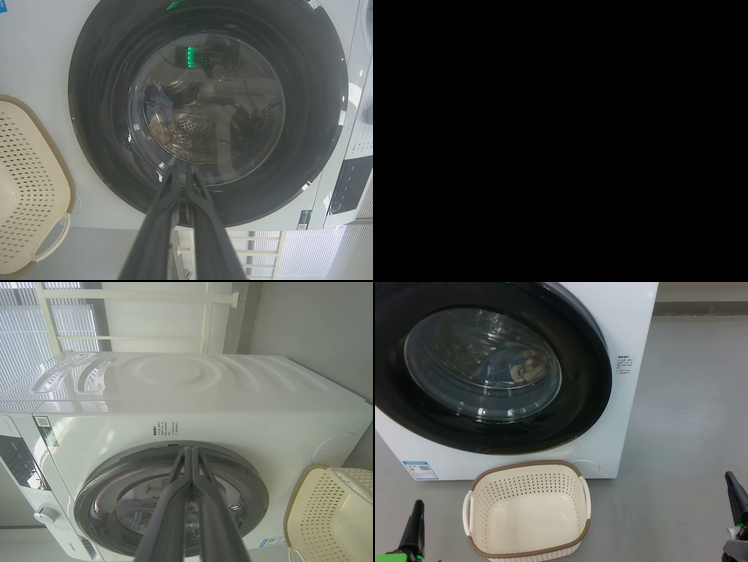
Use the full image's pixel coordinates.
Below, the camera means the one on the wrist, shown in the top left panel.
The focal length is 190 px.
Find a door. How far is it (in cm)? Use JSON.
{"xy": [312, 78], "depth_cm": 28.2}
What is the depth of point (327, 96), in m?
0.28
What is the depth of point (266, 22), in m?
0.27
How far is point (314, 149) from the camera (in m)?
0.32
